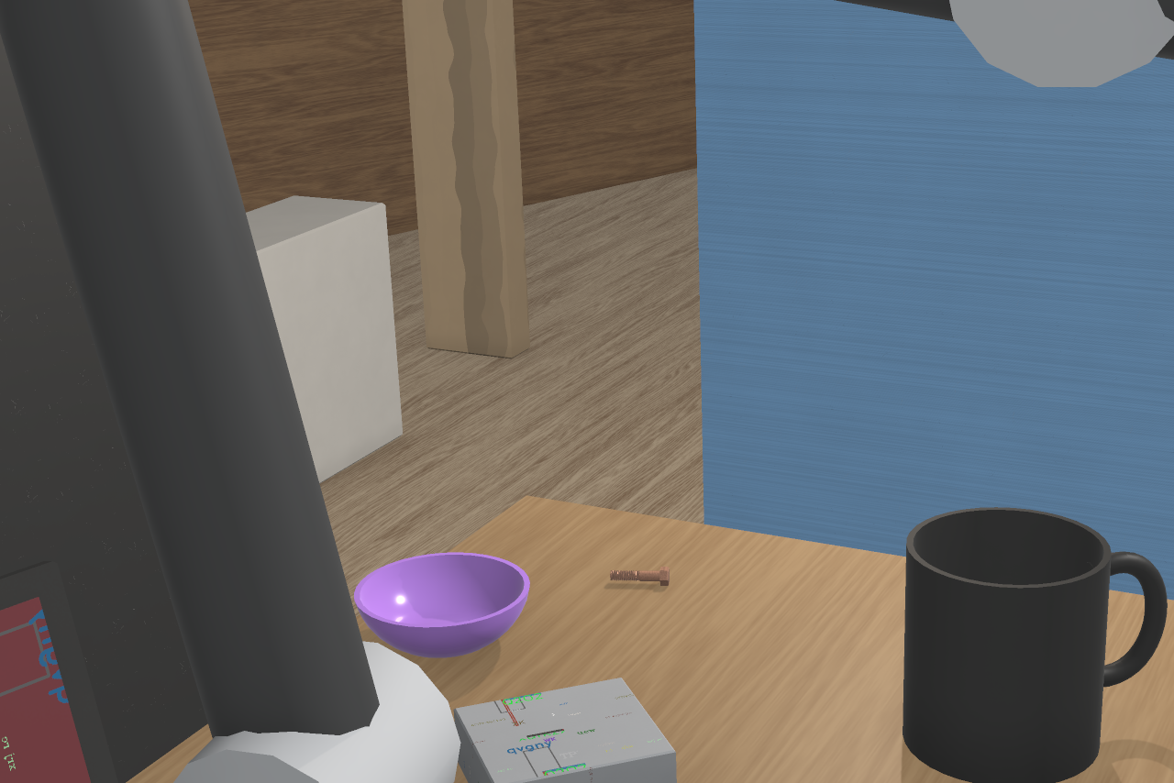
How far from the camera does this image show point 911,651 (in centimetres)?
80.2

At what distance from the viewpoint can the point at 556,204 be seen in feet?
15.966

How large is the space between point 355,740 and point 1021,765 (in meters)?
0.323

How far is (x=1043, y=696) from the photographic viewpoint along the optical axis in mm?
771

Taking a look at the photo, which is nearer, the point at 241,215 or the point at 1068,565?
the point at 241,215

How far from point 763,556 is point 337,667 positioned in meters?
0.462

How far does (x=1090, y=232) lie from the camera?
121.2cm

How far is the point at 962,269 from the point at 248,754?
2.622 ft

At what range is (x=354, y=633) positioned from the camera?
0.614 m

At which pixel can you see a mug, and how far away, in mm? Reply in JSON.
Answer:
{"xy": [1013, 645], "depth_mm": 763}

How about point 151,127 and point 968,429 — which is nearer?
point 151,127

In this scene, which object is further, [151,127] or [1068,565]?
[1068,565]

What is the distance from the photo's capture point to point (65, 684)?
56.8 cm

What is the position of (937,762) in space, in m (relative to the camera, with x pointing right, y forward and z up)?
(0.156, 0.798, -0.165)

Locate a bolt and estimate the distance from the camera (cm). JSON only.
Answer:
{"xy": [643, 576], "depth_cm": 99.4}

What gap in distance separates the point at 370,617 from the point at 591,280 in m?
3.229

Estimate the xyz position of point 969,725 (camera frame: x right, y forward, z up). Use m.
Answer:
(0.166, 0.782, -0.145)

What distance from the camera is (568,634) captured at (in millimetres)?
942

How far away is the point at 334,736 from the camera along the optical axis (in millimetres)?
602
